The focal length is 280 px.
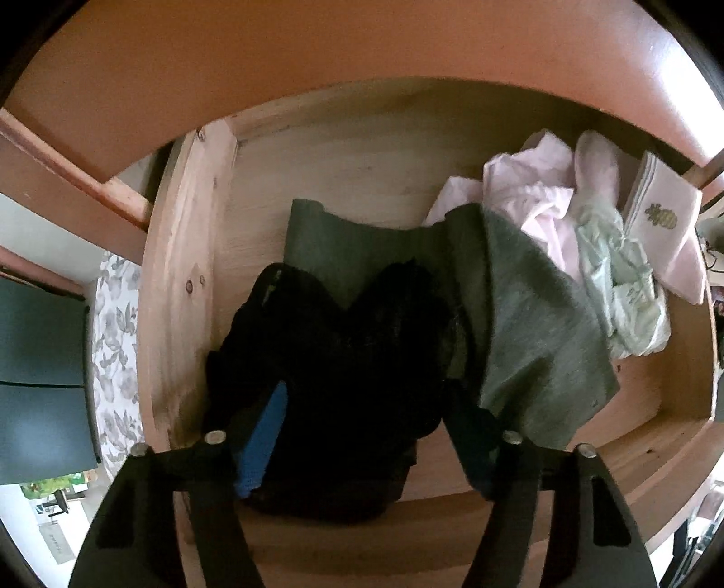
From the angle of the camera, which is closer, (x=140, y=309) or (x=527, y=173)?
(x=140, y=309)

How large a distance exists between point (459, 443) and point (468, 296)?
0.068 metres

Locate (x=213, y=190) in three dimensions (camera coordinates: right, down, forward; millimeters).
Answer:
(-102, -84, 161)

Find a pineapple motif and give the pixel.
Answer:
[665,222]

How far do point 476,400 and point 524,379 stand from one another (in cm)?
2.8

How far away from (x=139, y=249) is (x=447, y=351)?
0.190 m

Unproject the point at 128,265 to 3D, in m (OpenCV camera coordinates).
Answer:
(-0.451, -0.089, 0.395)

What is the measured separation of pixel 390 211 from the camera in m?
0.166

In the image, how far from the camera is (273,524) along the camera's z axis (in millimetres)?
116

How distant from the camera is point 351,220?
0.551ft

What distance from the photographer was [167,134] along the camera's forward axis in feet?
0.229

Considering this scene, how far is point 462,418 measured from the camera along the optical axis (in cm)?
8.7

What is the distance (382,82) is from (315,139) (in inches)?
2.71

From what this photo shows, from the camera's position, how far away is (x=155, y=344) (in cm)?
10.4

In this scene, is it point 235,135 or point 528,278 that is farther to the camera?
point 235,135

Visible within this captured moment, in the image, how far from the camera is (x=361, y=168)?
17.4 cm

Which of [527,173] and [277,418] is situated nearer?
[277,418]

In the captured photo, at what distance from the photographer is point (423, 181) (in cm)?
16.7

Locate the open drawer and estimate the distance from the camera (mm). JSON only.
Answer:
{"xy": [181, 281], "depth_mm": 129}
